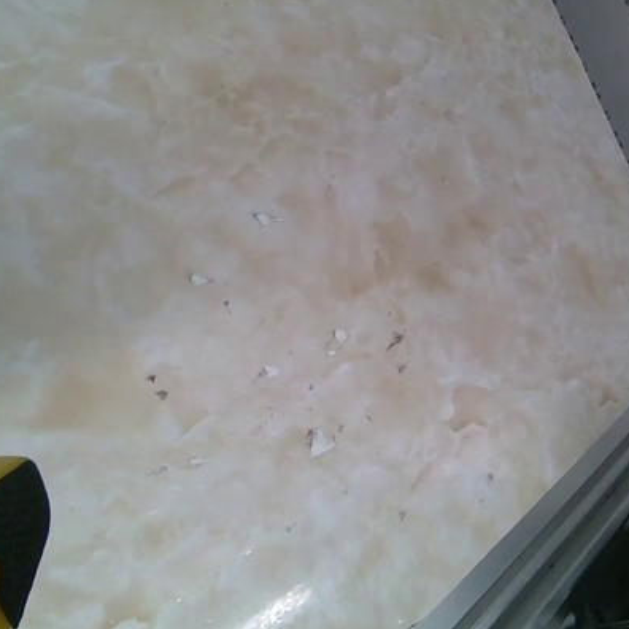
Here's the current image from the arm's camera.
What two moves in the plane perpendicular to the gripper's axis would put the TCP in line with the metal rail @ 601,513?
16.7 cm to the right, then 26.3 cm down

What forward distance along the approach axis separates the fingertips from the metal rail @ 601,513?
approximately 23.5 cm

